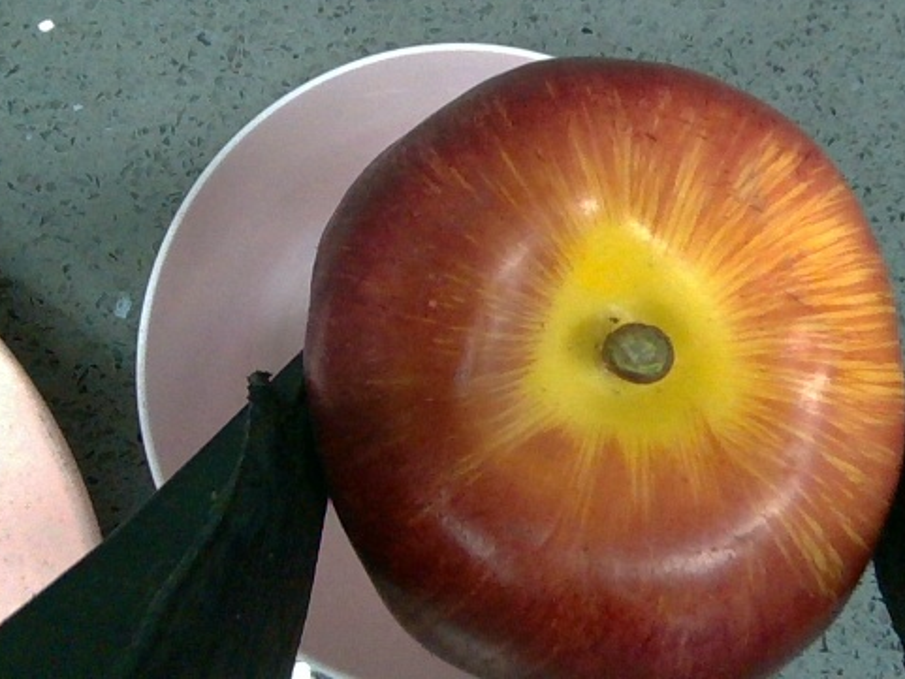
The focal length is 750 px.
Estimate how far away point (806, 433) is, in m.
0.074
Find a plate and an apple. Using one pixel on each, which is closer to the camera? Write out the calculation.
Plate: at (226, 294), depth ≈ 14.5 cm
Apple: at (608, 388), depth ≈ 7.6 cm
Depths: 7.6 < 14.5
Closer: apple
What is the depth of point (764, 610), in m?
0.073
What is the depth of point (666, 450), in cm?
7.5
